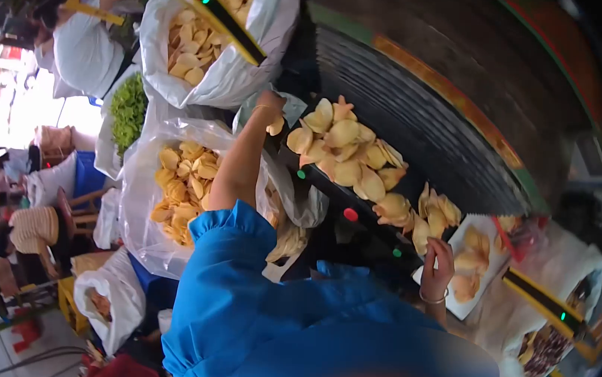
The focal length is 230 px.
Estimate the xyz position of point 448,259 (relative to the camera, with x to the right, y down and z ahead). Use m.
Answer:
(0.283, 0.126, 0.357)

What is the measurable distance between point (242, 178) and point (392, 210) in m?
0.349

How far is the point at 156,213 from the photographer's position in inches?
29.23

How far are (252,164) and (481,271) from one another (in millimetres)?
669

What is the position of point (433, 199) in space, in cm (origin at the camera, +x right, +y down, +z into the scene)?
(33.4, 2.3, 51.2)

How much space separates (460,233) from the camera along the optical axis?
1.765 feet

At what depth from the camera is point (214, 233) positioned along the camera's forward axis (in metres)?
0.254

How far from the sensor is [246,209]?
0.924ft

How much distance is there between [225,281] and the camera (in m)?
0.176

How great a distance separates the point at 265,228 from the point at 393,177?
37.0cm

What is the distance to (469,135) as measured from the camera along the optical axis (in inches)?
10.99

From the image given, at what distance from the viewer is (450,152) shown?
34.6 cm

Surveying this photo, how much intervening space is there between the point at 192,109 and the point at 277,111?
0.561 metres

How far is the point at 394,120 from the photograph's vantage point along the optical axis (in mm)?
424

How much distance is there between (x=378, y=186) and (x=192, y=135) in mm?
521

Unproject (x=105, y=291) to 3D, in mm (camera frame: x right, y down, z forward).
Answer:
(-1114, 567, 857)

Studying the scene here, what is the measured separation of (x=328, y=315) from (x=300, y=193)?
2.176 ft

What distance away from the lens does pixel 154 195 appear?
31.56 inches
